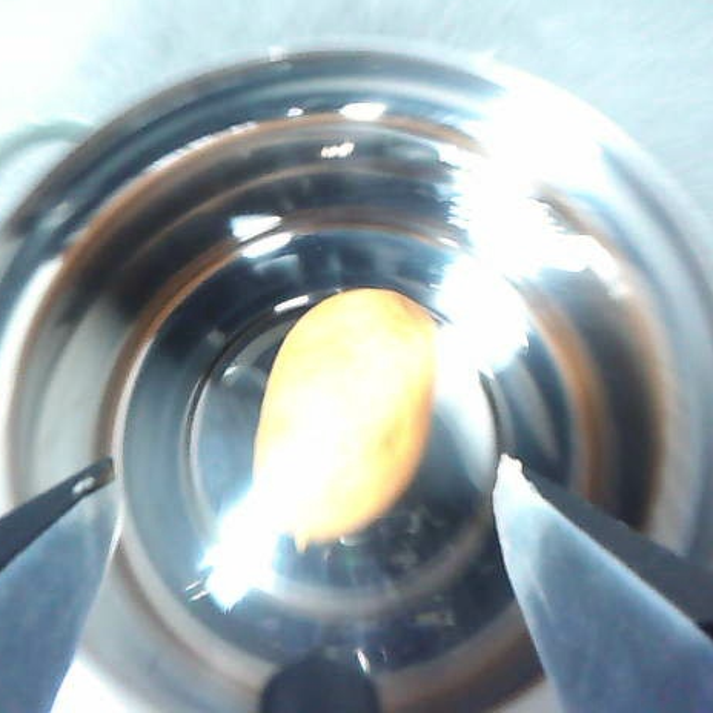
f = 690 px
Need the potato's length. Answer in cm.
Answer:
8.9 centimetres
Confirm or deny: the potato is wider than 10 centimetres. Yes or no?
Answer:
no
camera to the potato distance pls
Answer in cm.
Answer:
22.3 centimetres
